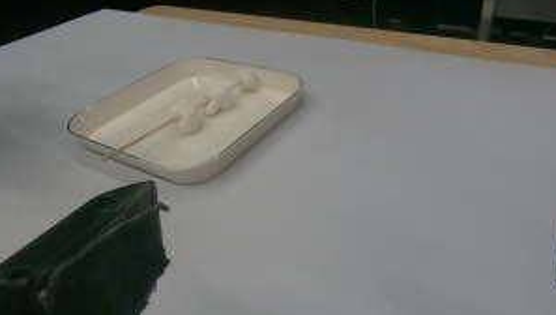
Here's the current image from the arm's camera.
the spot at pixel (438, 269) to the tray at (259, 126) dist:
6.3 in.
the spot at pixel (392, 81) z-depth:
14.3 in.
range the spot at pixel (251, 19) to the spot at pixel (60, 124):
13.5 in.
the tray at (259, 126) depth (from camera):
11.8 in.
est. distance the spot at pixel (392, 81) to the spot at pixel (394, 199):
6.3 in.
